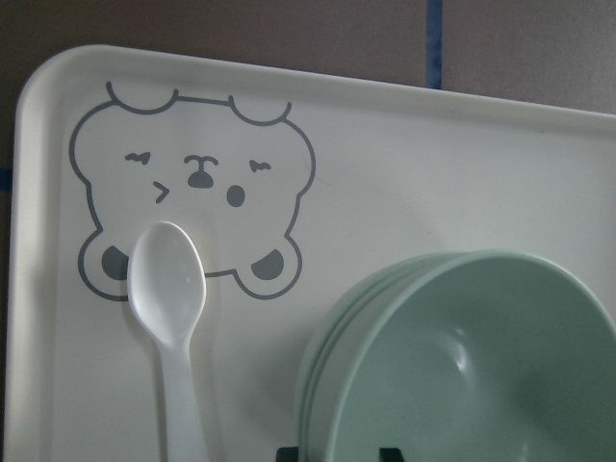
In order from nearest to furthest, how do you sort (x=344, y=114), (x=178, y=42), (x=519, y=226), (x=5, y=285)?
(x=5, y=285) → (x=178, y=42) → (x=344, y=114) → (x=519, y=226)

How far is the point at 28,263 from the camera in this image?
190mm

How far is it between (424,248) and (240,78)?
13.2cm

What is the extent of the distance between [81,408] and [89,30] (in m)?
0.170

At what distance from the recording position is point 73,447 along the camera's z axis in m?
0.198

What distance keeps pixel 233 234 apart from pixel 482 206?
0.470 ft

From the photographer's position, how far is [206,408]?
215 millimetres

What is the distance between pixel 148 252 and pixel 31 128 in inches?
2.81

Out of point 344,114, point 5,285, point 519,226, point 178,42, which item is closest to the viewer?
point 5,285

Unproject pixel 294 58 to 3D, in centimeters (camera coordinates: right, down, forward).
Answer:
(-0.7, -8.9, 22.8)

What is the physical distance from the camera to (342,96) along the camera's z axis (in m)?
0.233

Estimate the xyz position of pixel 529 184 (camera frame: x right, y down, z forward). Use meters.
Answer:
(0.132, -0.029, 0.267)

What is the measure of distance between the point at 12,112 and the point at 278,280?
140 millimetres

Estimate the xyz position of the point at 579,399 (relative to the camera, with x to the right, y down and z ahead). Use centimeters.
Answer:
(11.8, 7.2, 19.3)

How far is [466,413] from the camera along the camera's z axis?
210mm

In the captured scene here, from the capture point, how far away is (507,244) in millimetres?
262

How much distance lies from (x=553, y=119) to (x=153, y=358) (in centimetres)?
26.1

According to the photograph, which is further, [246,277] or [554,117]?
[554,117]

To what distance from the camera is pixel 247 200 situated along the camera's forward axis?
0.724 feet

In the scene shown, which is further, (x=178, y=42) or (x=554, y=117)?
(x=554, y=117)

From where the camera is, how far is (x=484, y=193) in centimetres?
25.8

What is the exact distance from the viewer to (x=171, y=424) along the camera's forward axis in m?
0.206

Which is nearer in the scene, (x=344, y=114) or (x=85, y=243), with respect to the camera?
(x=85, y=243)
